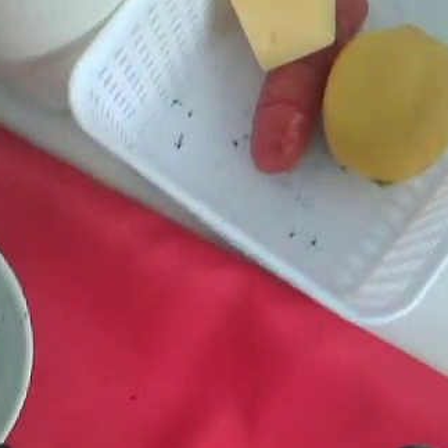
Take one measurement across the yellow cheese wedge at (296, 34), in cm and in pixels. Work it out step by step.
Real span ≈ 3.7 cm
Edge pixels: (246, 34), (334, 34)
Span in the image = 334 - 246 = 88 px
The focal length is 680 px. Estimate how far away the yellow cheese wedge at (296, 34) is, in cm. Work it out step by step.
Distance from the camera = focal length × real span / span in the image = 680 × 3.7 / 88 = 28.6 cm
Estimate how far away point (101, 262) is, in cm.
31.8
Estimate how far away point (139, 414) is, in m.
0.318
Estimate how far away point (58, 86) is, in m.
0.289
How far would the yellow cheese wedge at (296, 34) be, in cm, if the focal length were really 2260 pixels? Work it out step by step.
Distance from the camera = focal length × real span / span in the image = 2260 × 3.7 / 88 = 95.0 cm
